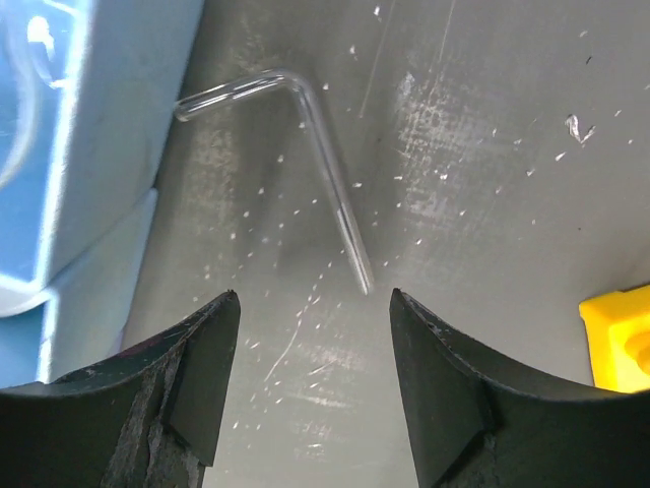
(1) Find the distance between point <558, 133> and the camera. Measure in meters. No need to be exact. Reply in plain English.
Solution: Point <558, 133> sits 0.15 m from the camera.
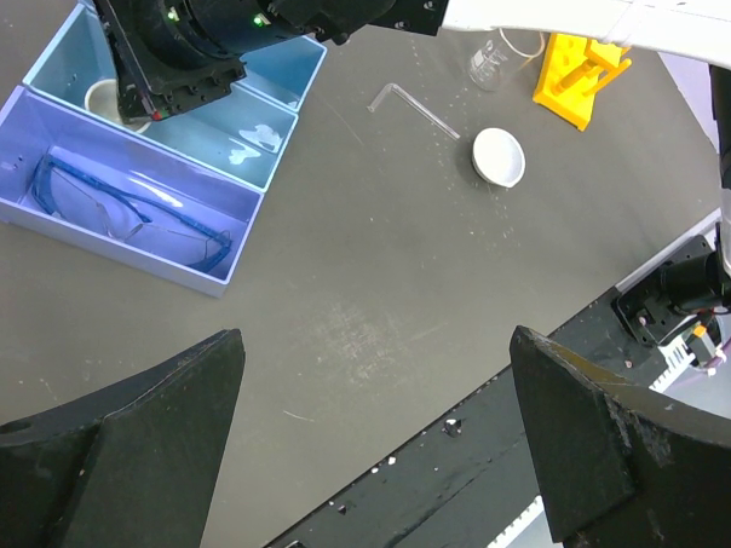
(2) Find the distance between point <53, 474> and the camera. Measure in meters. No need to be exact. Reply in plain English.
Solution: Point <53, 474> sits 0.06 m from the camera.
